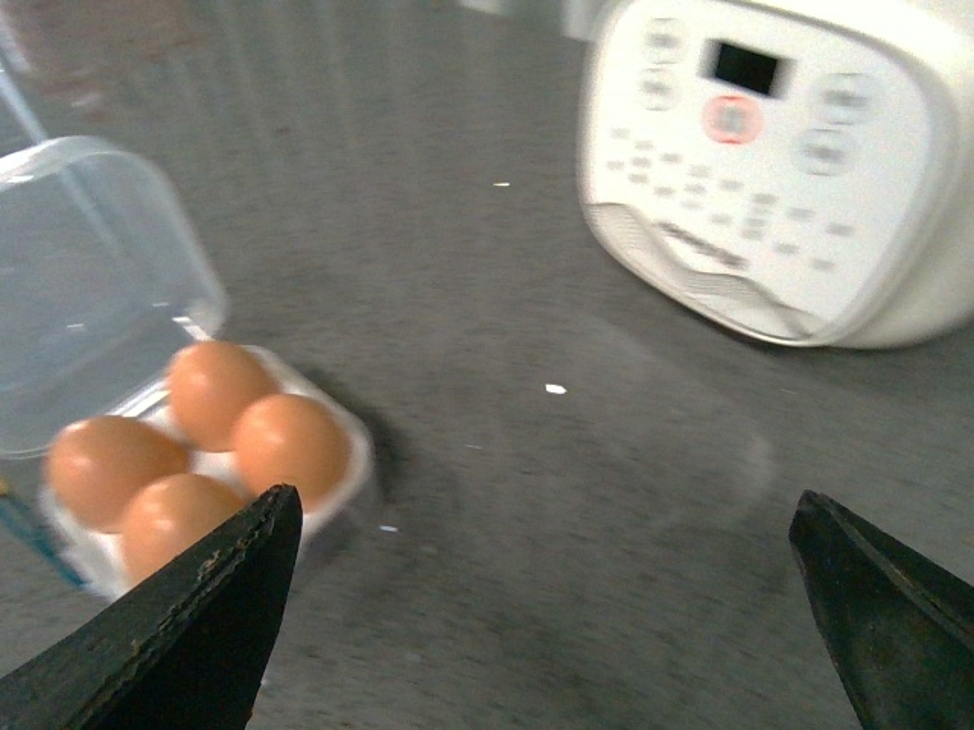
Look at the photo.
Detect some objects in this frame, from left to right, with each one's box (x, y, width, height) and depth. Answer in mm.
- brown egg: [44, 415, 145, 117]; 211 mm
- brown egg: [120, 473, 125, 111]; 193 mm
- brown egg: [167, 341, 112, 111]; 234 mm
- brown egg: [233, 394, 119, 117]; 214 mm
- white rice cooker: [580, 0, 394, 347]; 224 mm

